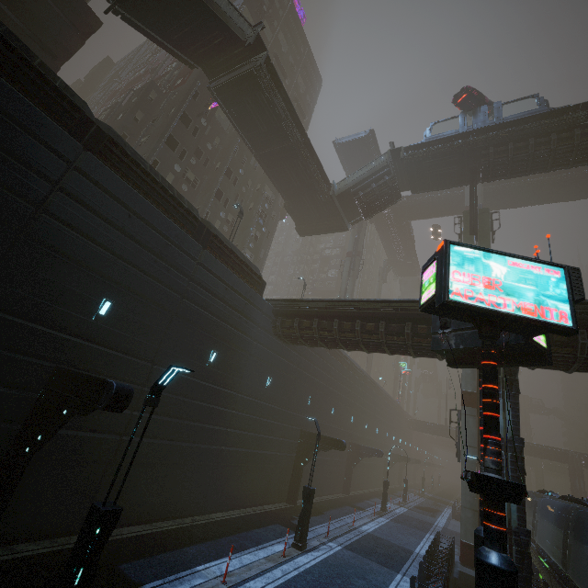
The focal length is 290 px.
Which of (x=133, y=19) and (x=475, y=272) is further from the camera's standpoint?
(x=133, y=19)

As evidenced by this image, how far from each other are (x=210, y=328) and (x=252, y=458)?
8929 millimetres

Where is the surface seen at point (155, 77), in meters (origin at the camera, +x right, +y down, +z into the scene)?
(-16.46, -25.76, 35.00)

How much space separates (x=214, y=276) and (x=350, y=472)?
88.8 ft

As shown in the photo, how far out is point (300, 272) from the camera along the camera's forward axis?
246 feet

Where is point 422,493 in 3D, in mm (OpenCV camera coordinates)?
(21143, 32965, 48500)

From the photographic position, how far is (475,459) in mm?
19391

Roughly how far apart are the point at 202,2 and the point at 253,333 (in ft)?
62.1

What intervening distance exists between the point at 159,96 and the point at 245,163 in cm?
998

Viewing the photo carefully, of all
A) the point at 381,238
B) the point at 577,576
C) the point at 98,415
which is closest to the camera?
the point at 98,415

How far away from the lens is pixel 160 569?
367 inches

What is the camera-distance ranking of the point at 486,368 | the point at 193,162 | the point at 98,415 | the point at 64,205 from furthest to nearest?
1. the point at 193,162
2. the point at 98,415
3. the point at 64,205
4. the point at 486,368

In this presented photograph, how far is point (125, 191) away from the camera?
11.4m

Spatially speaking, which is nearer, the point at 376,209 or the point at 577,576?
the point at 577,576

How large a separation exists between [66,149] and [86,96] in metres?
64.3

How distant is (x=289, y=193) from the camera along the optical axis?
99.4 ft

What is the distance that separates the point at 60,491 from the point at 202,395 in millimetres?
6042

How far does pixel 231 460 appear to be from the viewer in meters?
16.4

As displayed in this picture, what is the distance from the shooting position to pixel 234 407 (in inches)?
661

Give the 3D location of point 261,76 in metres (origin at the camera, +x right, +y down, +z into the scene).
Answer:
(-2.28, -15.21, 20.58)

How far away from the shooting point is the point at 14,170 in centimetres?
863

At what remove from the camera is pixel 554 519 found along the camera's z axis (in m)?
16.9
